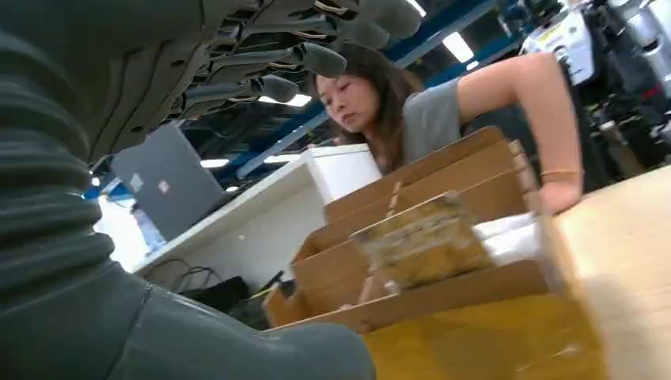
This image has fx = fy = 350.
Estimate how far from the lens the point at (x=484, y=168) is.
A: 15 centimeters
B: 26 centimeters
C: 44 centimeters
B
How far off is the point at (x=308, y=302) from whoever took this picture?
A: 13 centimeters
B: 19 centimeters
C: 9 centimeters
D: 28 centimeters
D
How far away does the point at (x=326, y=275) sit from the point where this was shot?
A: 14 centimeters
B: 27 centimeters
B
